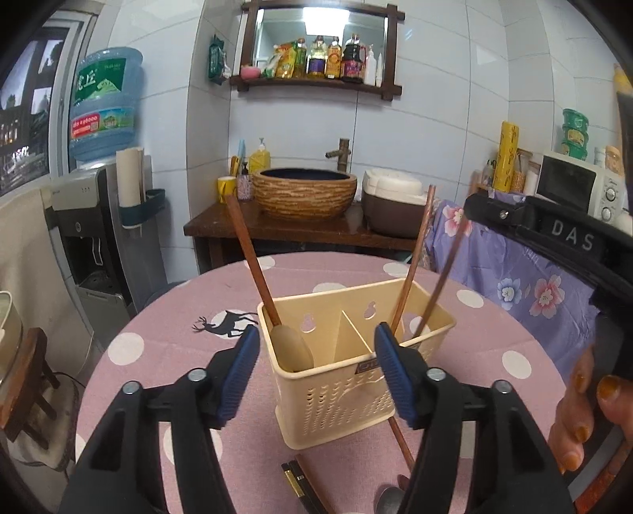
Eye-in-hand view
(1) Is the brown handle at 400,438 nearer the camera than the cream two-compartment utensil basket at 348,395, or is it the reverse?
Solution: cream two-compartment utensil basket
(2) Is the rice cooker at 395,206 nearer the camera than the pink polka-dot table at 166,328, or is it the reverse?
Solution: pink polka-dot table
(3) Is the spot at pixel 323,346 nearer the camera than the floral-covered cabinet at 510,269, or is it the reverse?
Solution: spot at pixel 323,346
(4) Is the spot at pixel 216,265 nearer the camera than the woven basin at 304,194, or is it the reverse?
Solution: woven basin at 304,194
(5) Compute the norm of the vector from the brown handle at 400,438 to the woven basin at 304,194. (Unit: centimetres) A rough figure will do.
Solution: 66
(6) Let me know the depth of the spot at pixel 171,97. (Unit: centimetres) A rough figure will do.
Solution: 56
